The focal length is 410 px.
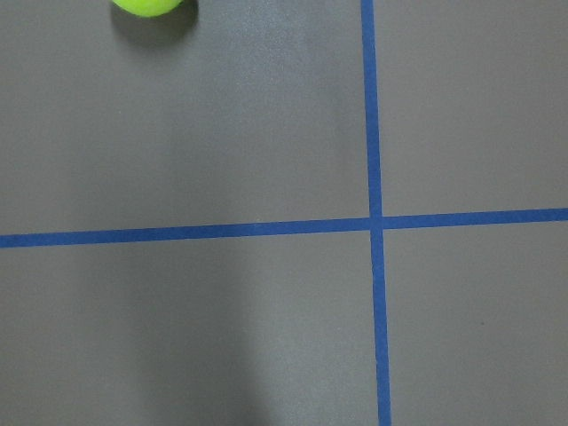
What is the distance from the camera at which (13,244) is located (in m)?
0.321

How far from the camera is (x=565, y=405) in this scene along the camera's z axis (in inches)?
13.06

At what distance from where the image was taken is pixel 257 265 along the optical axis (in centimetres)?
32.6

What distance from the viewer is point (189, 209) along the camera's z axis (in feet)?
1.065

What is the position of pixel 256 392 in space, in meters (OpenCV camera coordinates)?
(-0.022, 0.145, 0.327)

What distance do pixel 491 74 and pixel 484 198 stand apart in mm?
100

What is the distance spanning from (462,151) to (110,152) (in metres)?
0.281

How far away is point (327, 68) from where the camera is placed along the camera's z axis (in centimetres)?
32.7

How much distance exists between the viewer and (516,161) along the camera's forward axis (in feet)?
1.083

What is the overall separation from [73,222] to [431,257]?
0.286 m

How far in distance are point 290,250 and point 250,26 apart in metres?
0.181

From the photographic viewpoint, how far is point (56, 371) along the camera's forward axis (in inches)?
12.71

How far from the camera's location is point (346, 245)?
1.075 feet

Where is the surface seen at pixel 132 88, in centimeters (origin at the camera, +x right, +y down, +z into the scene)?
(-12.0, -9.7, 32.3)

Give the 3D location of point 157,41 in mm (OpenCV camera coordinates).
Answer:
(-100, -135, 323)

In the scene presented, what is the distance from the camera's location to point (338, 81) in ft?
1.072

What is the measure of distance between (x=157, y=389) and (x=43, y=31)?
0.297 meters

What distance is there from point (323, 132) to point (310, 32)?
3.17 inches
